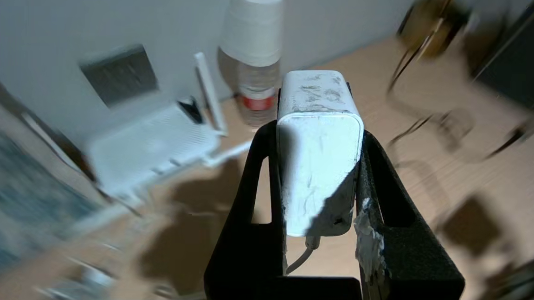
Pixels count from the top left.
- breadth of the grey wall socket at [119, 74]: 0.092 metres
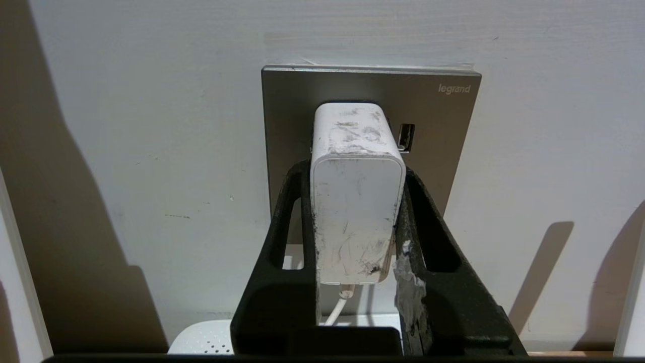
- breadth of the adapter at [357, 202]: 0.030 metres
